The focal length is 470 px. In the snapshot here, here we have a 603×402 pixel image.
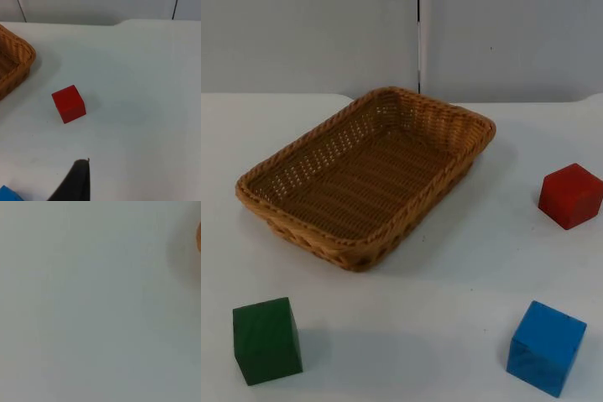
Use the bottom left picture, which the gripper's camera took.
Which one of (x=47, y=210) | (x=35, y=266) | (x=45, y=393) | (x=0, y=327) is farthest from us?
(x=47, y=210)

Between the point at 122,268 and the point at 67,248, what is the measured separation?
6.5 cm

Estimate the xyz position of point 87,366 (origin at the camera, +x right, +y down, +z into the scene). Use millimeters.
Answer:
(-13, 62, 452)

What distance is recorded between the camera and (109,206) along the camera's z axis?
0.557 metres

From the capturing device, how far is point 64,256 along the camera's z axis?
0.518 m

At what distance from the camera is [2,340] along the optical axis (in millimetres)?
466

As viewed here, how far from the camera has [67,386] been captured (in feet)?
1.449

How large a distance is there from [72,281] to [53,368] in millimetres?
100

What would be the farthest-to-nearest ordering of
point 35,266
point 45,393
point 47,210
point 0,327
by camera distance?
point 47,210 > point 35,266 > point 0,327 > point 45,393

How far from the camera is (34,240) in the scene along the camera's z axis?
0.529m

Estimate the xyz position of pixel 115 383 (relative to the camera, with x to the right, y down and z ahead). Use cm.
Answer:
(1.4, 7.7, 44.4)

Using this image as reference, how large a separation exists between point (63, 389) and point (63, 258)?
0.148 meters

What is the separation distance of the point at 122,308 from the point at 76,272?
0.065m

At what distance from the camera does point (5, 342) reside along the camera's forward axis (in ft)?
1.523

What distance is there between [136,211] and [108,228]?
4.2 cm

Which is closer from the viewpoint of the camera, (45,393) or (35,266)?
(45,393)

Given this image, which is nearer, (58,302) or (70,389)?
(70,389)

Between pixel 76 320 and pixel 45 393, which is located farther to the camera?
pixel 76 320

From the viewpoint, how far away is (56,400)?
43.5 cm

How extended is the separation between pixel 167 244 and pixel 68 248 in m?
0.110

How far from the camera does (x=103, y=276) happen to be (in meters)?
0.506

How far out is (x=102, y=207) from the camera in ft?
1.822

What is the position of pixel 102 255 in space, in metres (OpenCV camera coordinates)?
(0.003, -0.050, 0.520)
